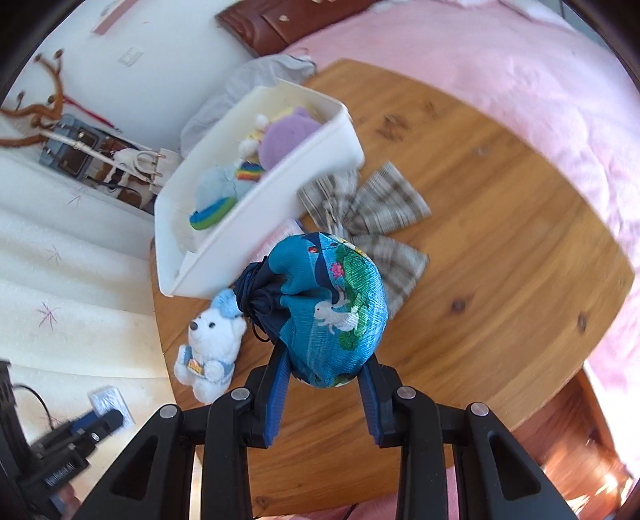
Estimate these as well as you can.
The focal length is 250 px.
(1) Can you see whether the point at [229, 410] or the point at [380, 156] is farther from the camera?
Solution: the point at [380, 156]
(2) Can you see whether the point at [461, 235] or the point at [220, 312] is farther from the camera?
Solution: the point at [220, 312]
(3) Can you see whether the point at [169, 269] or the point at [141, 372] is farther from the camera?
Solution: the point at [141, 372]
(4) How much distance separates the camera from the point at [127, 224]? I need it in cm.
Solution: 51.5cm
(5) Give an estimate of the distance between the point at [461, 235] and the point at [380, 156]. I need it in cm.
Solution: 14.0cm
